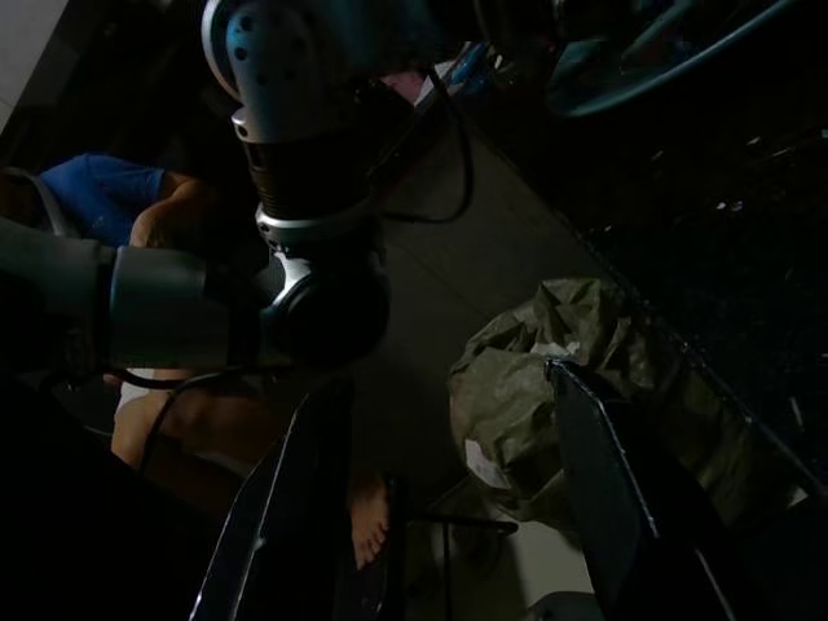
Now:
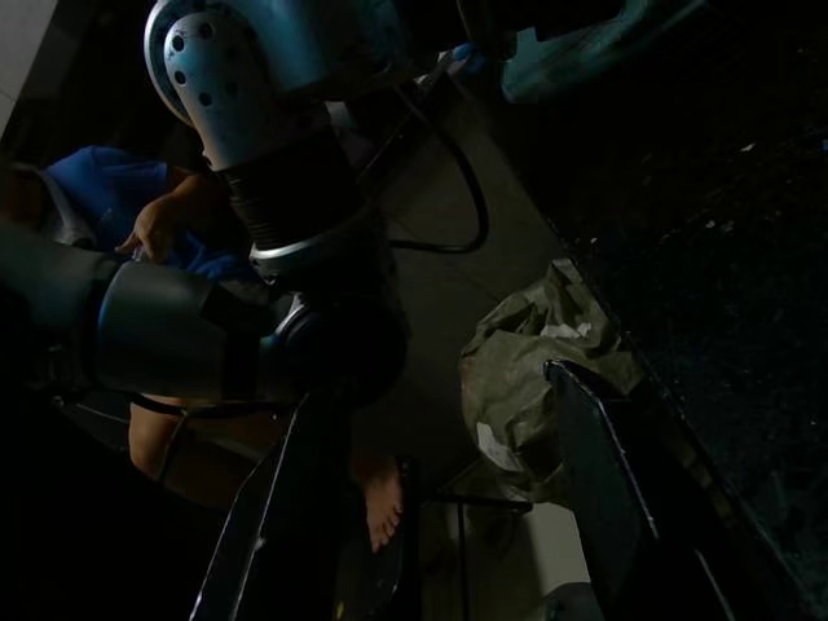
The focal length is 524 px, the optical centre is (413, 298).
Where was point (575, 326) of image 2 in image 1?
[564, 345]
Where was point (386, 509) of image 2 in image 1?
[371, 526]
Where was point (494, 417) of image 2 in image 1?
[483, 433]
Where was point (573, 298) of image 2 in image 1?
[562, 318]
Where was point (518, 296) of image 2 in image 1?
[507, 316]
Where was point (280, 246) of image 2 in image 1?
moved
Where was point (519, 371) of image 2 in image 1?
[509, 388]
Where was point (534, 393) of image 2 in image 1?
[524, 410]
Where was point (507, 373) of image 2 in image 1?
[497, 389]
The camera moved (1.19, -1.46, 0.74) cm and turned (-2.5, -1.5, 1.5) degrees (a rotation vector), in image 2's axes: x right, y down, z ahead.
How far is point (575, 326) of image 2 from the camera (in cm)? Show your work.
Match in image 1: (564, 345)
Lens distortion: small
Without the rotation = (564, 345) rotated by (2.5, 1.5, -1.5) degrees = (579, 318)
Disparity in y = 318 - 326 = -8 px, too small to triangulate
Depth ~ 92.7 cm
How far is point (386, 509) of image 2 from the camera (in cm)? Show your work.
Match in image 1: (371, 526)
Lens distortion: small
Without the rotation = (371, 526) rotated by (2.5, 1.5, -1.5) degrees = (391, 500)
Disparity in y = 500 - 509 = -9 px, too small to triangulate
Depth ~ 103.1 cm
